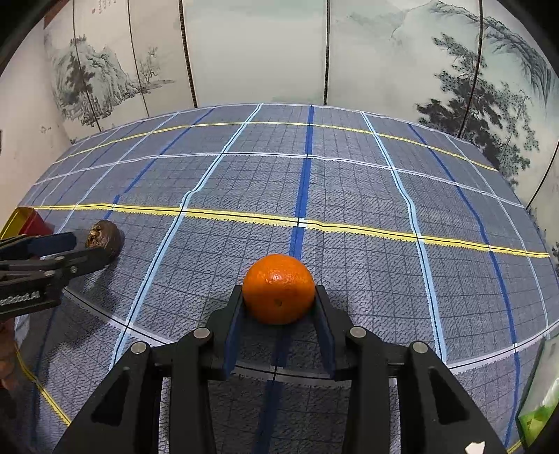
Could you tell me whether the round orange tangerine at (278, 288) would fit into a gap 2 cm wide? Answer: no
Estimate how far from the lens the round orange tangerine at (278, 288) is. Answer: 9.8 cm
